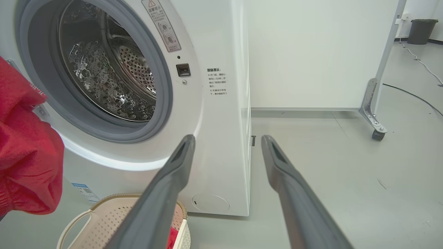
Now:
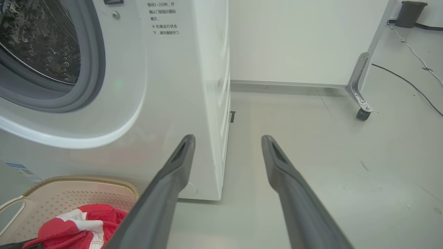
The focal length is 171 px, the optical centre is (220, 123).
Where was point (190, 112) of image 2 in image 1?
[229, 142]
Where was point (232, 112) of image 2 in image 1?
[253, 136]
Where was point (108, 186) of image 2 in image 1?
hidden
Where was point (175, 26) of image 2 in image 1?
[225, 90]
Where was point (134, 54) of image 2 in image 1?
[193, 104]
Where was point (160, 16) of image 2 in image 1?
[216, 84]
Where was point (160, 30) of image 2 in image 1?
[214, 92]
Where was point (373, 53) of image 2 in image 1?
[381, 77]
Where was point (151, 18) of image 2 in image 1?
[210, 86]
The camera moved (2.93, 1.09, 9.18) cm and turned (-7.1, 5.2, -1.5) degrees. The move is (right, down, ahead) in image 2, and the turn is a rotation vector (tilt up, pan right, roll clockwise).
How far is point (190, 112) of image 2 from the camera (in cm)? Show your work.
In image 1: (229, 142)
Lens distortion: small
Corrected for the turn = (229, 142) rotated by (7.1, -5.2, 1.5) degrees = (213, 121)
Parallax in x = 213 − 190 = 23 px
Pixels from centre = 213 − 220 = -7 px
Depth = (focal length × move right − pixels from centre × move ahead) ÷ parallax = (171 × 2.93 − (-7) × 9.18) ÷ 23 = (501.03 − (-64.26)) ÷ 23 = 565.29 ÷ 23 = 24.6 cm
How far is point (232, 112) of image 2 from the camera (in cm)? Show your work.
In image 1: (253, 136)
Lens distortion: small
Corrected for the turn = (253, 136) rotated by (7.1, -5.2, 1.5) degrees = (237, 115)
Parallax in x = 237 − 232 = 5 px, too small to triangulate
Estimated depth ≈ 76.1 cm
